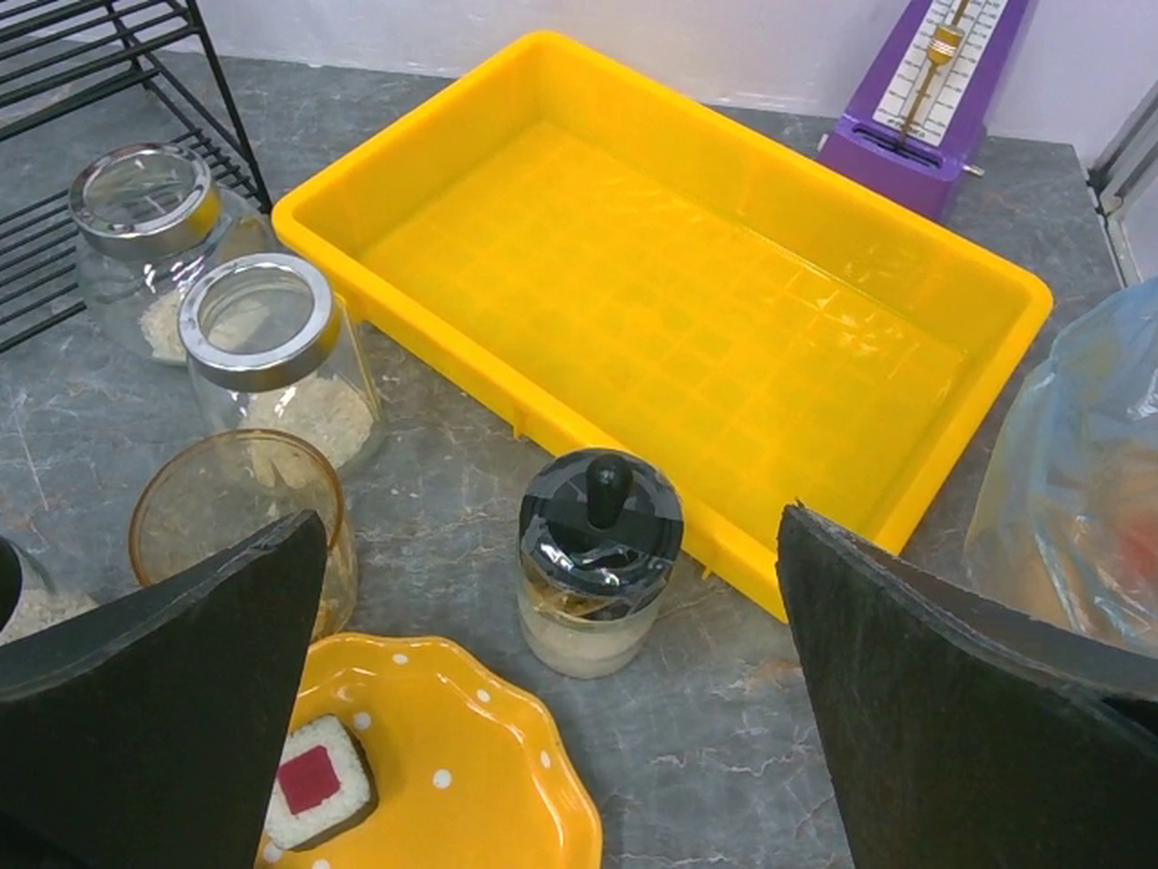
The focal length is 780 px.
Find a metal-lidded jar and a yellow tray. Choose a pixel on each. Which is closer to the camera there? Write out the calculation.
Metal-lidded jar: pixel (599, 524), depth ~ 28.6 cm
Yellow tray: pixel (679, 299), depth ~ 48.9 cm
Comparison: 28.6 < 48.9
Closer to the camera: metal-lidded jar
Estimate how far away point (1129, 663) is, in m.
0.076
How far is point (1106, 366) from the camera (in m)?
0.207
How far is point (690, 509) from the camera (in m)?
0.348
